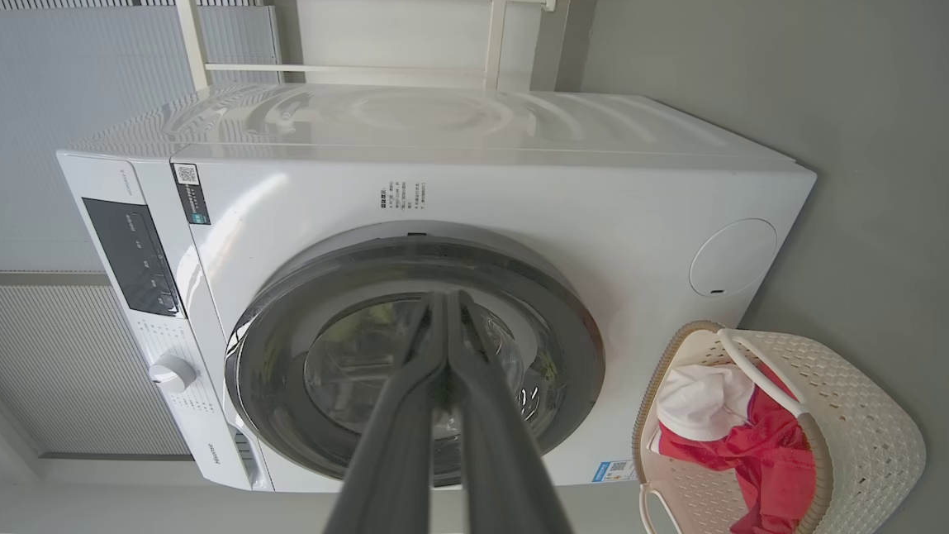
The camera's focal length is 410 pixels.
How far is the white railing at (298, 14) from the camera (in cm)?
90.8
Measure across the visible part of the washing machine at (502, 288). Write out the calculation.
Actual span: about 74.8 cm
Opposite edges: (115, 288), (757, 288)
Span in pixels = 757 - 115 = 642 px
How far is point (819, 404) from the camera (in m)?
0.32
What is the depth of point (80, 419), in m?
1.52
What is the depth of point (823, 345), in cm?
38.8
